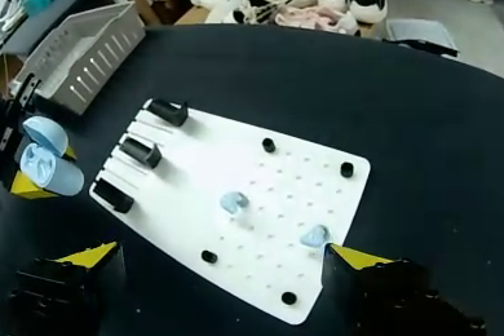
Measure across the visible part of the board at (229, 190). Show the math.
Real span ≈ 15.9 cm
Opposite edges: (190, 269), (261, 128)
Apparent span = √((261 − 190)² + (269 − 128)²) = 158 px
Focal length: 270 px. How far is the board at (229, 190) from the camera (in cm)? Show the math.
Distance = focal length × real span ÷ apparent span = 270 × 15.9 ÷ 158 = 27.2 cm
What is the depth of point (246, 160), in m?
0.27
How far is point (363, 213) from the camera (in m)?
0.21
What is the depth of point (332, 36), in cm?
33.1
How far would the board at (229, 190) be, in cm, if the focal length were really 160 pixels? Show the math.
Distance = focal length × real span ÷ apparent span = 160 × 15.9 ÷ 158 = 16.1 cm
